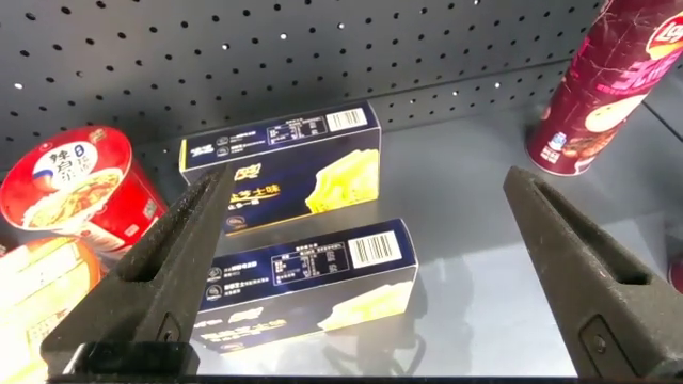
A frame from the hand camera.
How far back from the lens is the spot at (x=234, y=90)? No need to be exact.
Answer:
approx. 33 centimeters
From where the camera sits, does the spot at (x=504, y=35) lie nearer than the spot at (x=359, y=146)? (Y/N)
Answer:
N
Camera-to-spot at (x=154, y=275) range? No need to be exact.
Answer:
approx. 8 centimeters
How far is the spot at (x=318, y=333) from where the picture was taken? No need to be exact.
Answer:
approx. 29 centimeters
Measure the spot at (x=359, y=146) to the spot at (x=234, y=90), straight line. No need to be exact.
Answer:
approx. 14 centimeters
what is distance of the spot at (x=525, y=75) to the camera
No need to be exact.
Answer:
approx. 39 centimeters
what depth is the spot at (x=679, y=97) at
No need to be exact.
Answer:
approx. 42 centimeters
